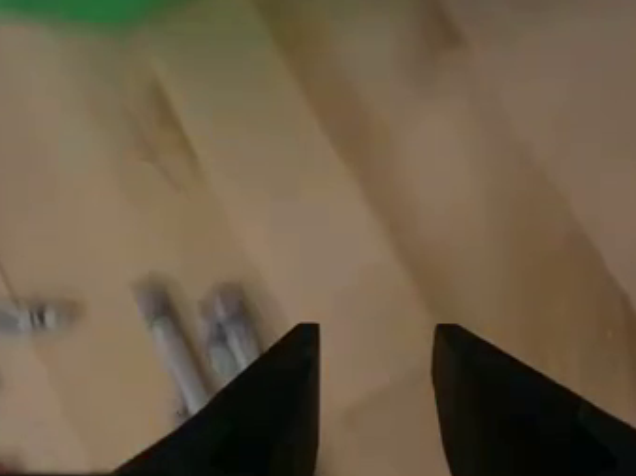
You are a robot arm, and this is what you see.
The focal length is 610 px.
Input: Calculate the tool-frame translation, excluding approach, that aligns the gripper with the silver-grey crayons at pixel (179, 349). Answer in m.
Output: Move 0.061 meters to the left and 0.046 meters down.
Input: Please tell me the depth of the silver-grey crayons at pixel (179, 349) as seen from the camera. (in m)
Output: I'd say 0.203 meters.
